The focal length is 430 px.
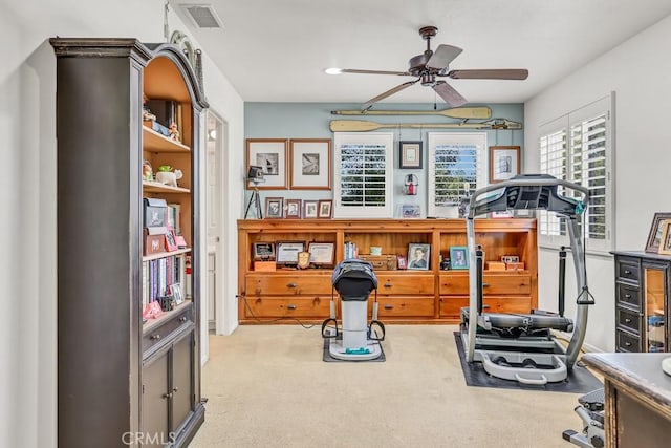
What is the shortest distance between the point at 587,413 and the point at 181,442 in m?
2.32

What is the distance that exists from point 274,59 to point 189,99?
68.8 inches

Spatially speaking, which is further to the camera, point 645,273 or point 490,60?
point 490,60

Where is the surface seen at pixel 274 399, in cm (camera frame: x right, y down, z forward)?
(-45, 128, 317)

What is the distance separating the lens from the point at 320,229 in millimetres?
5371

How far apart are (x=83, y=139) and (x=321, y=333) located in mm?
3655

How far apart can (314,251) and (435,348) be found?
6.60 feet

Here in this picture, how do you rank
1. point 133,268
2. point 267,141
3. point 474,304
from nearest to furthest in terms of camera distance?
1. point 133,268
2. point 474,304
3. point 267,141

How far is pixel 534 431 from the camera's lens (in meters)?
2.67

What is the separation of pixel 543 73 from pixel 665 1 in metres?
1.58

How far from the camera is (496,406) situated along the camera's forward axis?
3.03 metres

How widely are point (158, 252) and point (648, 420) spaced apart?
209 centimetres

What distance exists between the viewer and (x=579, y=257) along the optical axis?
3650 mm

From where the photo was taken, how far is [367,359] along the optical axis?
4004 mm

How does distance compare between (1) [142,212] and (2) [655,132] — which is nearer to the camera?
(1) [142,212]

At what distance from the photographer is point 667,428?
3.12 feet

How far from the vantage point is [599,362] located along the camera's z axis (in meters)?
1.15

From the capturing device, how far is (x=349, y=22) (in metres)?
3.30

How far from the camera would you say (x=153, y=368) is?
208cm

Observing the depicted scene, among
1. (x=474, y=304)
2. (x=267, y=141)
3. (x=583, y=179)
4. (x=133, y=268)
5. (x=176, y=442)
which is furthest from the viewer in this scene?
(x=267, y=141)

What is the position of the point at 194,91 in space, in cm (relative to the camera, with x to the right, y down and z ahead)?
(-84, -78, 257)

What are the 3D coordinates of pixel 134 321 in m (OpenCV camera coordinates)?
(-0.83, 0.40, 1.79)
